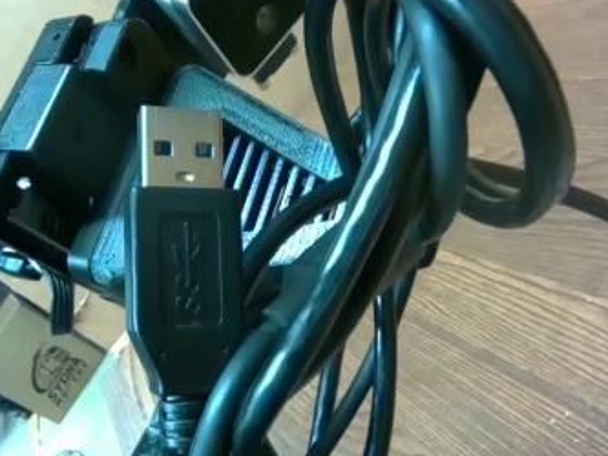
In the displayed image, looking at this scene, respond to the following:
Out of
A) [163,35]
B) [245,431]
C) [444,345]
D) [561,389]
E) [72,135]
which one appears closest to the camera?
[245,431]

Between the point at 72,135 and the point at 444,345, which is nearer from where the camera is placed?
the point at 72,135

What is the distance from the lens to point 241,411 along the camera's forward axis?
0.263 ft

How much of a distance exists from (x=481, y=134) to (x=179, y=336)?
2.060 ft

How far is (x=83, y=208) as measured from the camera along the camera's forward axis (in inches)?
6.03

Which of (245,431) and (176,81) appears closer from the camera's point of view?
(245,431)

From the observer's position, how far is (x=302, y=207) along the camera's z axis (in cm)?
14.3

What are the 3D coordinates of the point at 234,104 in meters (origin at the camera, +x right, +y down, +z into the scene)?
(-0.019, -0.033, 0.157)

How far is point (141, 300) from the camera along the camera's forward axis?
8.8 cm

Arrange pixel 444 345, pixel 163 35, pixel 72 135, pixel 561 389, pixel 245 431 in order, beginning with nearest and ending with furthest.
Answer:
pixel 245 431 → pixel 72 135 → pixel 163 35 → pixel 561 389 → pixel 444 345

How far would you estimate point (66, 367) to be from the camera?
281.9 cm

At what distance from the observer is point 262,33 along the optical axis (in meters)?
0.20

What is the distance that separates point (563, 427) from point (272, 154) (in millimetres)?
347

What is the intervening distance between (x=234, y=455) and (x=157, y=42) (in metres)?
0.12

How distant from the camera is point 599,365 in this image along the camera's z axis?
42.1 centimetres

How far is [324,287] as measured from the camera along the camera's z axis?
8.3 centimetres

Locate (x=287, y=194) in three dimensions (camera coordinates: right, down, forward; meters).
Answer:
(-0.005, -0.009, 0.153)

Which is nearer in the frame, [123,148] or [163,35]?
[123,148]

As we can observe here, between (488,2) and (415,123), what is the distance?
1.7 cm

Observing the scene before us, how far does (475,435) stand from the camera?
44.8cm

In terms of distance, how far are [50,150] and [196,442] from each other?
0.09 m

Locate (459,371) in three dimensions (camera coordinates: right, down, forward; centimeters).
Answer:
(12.3, 11.6, 49.4)

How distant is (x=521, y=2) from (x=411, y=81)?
78.6cm
